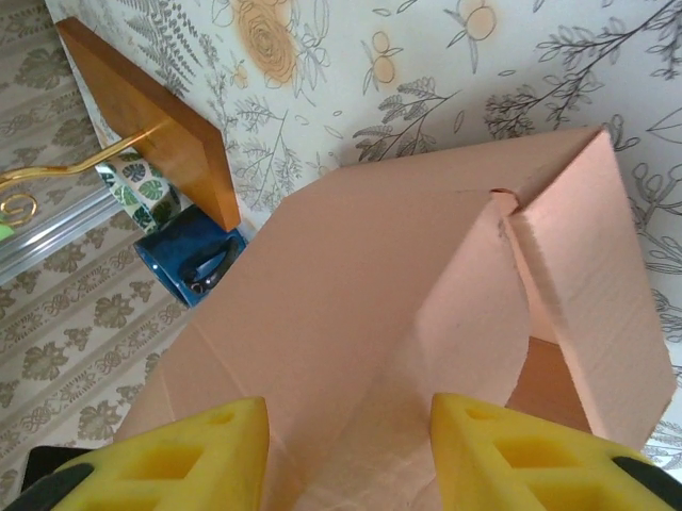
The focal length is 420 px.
Question: 20 cm — is the spot at (526,220) closer than that to the camera? Write 1 for yes and 0 for no.
Answer: 1

Question: Distance of the spot at (233,474) from the lens? Use cm.
Answer: The camera is 6.8 cm from the spot at (233,474).

Question: Tell me the distance between the spot at (233,474) and the spot at (418,294). Use cm.
Answer: It's about 5.8 cm.

